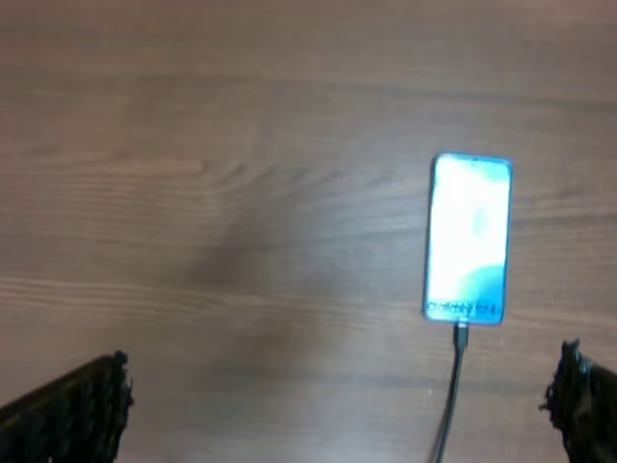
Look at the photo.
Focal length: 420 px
Question: What's the distance from my viewpoint to the spot at pixel 197,122? Give it in cm. Format: JSON
Answer: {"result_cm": 41.2}

Question: Camera-wise, the spot at pixel 465,189 or the spot at pixel 80,407, which is closer? Format: JSON
Answer: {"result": "spot at pixel 80,407"}

Question: Work out how far the spot at pixel 171,89 is from the camera's viewpoint. Give it in cm. Format: JSON
Answer: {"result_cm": 41.5}

Question: Please tell me the depth of the spot at pixel 145,314 as seen from the camera. Give it in cm. Format: JSON
Answer: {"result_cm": 40.0}

Question: Now find how far the spot at pixel 80,407 is from the spot at pixel 197,122. Give it in cm. Format: JSON
Answer: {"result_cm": 37.8}

